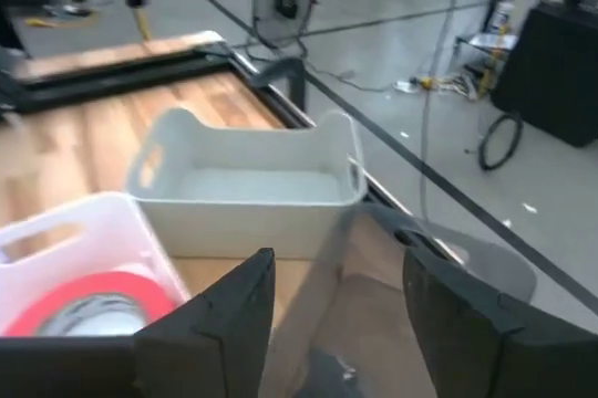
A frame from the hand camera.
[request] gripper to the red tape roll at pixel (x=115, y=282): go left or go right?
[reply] left
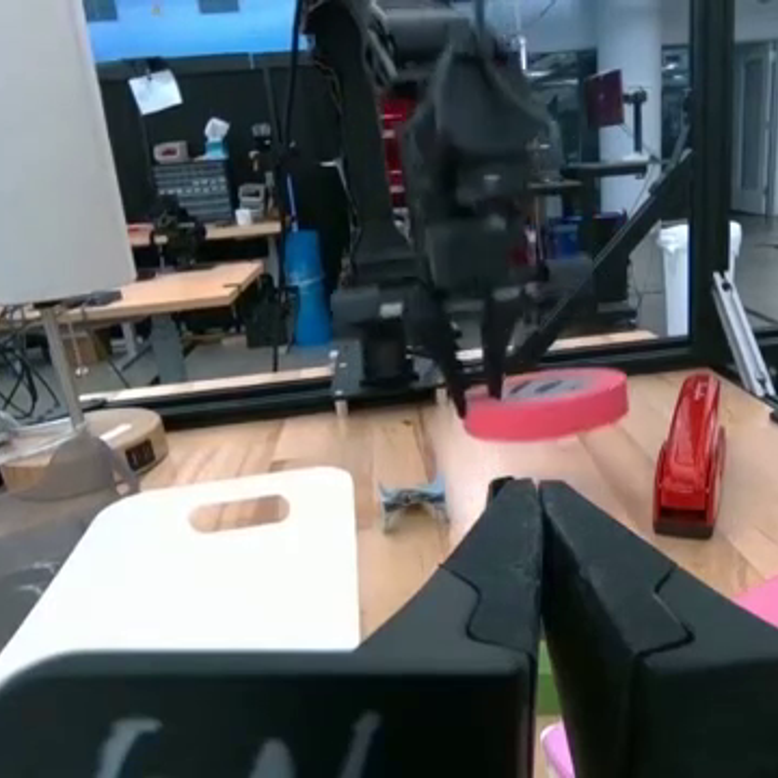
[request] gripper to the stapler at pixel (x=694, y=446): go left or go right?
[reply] right
